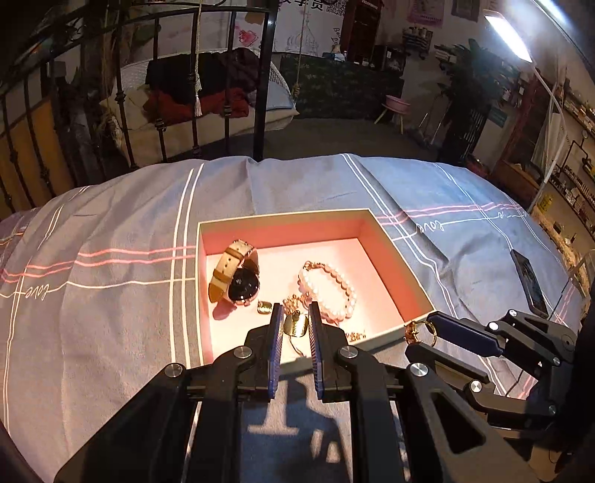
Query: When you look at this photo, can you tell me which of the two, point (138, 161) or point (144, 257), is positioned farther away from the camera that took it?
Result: point (138, 161)
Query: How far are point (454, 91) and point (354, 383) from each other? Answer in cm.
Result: 299.0 centimeters
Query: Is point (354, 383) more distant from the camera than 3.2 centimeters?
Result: yes
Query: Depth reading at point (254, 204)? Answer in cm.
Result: 30.9 centimeters
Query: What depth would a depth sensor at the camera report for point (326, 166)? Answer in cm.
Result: 40.7 centimeters
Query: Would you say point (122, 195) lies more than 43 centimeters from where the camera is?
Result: no
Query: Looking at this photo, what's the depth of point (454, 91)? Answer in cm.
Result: 163.0 centimeters
